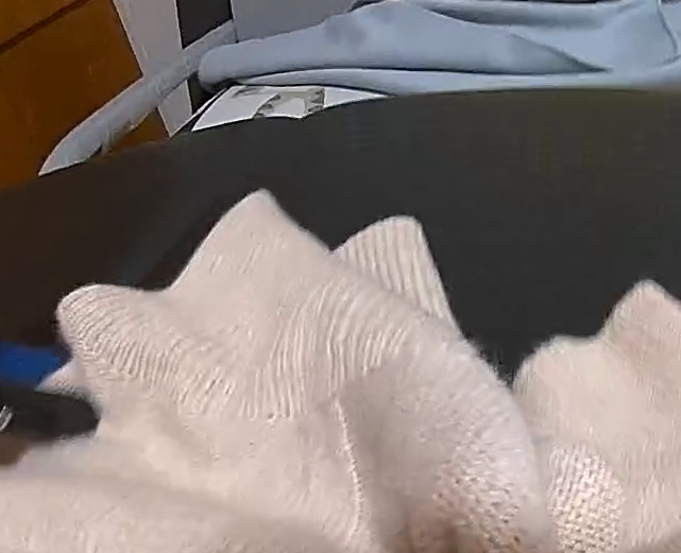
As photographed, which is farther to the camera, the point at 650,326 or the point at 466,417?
the point at 650,326

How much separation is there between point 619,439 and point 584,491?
0.113ft

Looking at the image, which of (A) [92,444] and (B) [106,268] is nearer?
(A) [92,444]

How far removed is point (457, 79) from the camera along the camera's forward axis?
0.69 metres

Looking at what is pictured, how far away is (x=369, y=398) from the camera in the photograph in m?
0.17

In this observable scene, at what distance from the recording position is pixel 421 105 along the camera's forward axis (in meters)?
0.45

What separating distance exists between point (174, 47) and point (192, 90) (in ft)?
1.91

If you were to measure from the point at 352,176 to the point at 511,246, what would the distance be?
0.13 metres

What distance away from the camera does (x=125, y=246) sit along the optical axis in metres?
0.43

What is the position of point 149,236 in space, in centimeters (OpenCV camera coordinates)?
(-12.8, -3.1, 42.6)

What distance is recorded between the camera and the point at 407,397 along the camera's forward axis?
15.4 cm

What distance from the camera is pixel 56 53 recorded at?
1.35m

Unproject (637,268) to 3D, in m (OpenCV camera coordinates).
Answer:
(0.118, -0.007, 0.244)

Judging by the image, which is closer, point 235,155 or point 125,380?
point 125,380

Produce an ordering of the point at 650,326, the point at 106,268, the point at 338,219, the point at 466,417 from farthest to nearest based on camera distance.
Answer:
the point at 106,268, the point at 338,219, the point at 650,326, the point at 466,417

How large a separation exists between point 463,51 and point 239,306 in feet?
1.85

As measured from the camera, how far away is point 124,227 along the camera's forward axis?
45.6 cm

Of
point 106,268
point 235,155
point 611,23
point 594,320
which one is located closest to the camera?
point 594,320

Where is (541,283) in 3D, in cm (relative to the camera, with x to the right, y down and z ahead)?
(8.0, 0.2, 25.4)

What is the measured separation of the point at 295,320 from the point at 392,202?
0.15m

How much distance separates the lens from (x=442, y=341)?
0.17m

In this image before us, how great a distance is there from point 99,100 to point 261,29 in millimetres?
610

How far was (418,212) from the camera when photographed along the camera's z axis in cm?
32.8
